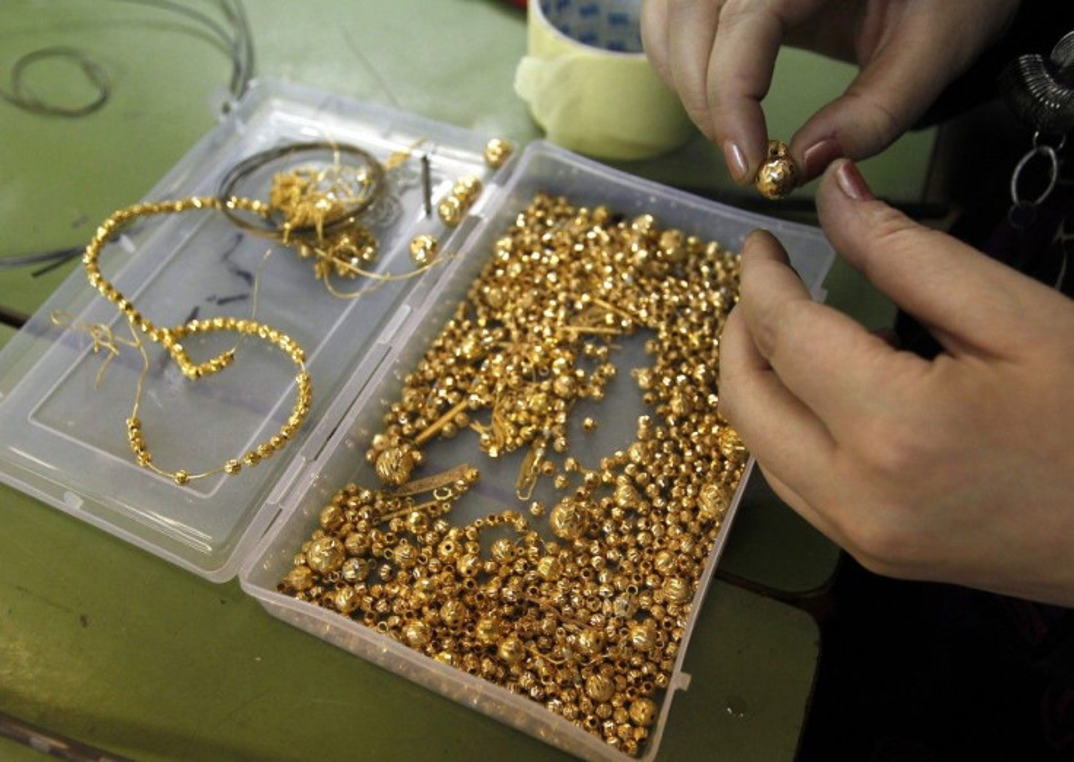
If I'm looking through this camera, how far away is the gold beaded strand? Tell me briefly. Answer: Approximately 36.4 centimetres.
